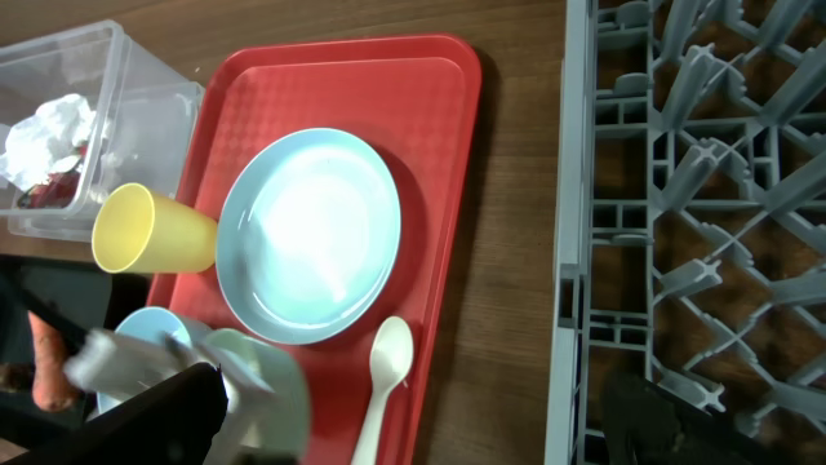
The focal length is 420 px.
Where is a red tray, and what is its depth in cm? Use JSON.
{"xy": [389, 89], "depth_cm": 37.2}
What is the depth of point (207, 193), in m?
0.431
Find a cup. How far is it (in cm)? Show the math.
Pixel: (152, 237)
Endpoints: (153, 272), (155, 193)
Span in the image = sqrt((155 - 153)^2 + (272 - 193)^2) = 79 px
Real span: about 6.6 cm
Depth = focal length * real span / span in the image = 420 * 6.6 / 79 = 35.1 cm
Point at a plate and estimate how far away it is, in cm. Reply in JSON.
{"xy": [311, 215], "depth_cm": 37.2}
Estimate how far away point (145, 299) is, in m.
0.433
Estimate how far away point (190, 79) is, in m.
0.485
